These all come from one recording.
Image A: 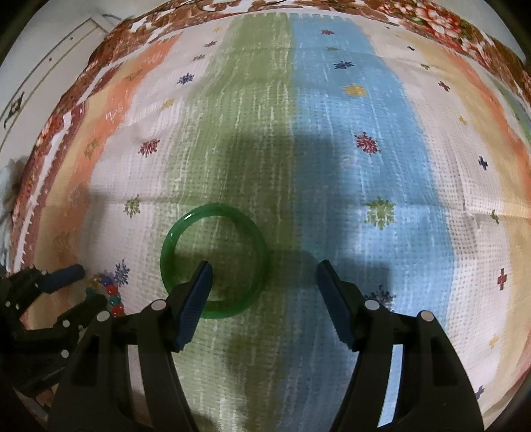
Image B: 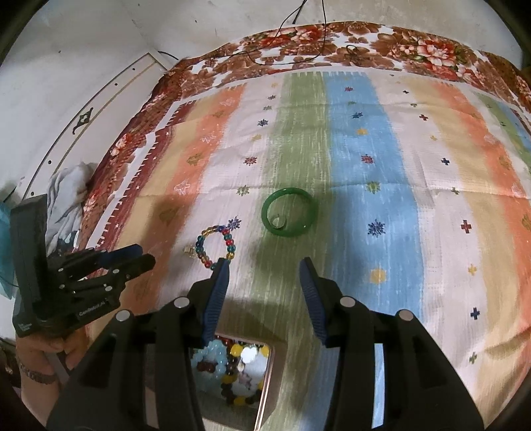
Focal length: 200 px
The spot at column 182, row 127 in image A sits 7 inches from the camera.
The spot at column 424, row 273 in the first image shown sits 4 inches from the camera.
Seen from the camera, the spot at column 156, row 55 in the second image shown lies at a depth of 31 inches.
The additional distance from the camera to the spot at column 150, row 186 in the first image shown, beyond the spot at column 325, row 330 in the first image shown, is 2 inches.
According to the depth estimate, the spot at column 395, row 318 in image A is 3 inches from the camera.
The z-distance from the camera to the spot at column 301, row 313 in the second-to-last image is 4 inches.
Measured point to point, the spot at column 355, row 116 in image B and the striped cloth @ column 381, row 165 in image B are 5 inches apart.
